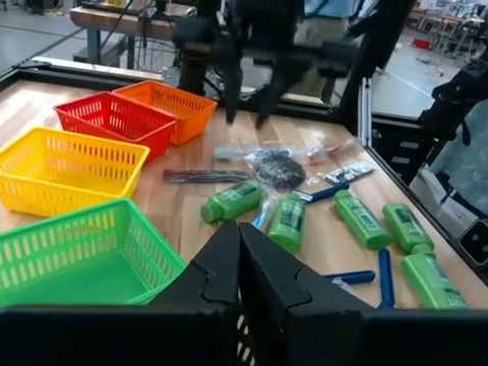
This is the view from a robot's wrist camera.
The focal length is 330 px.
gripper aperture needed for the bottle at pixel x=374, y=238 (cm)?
I'd say 3.6 cm.
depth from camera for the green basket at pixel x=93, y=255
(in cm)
Somewhere near 32.4 cm.
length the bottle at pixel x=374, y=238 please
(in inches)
3.8 in.
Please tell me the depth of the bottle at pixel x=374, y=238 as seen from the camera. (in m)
Roughly 0.402 m.
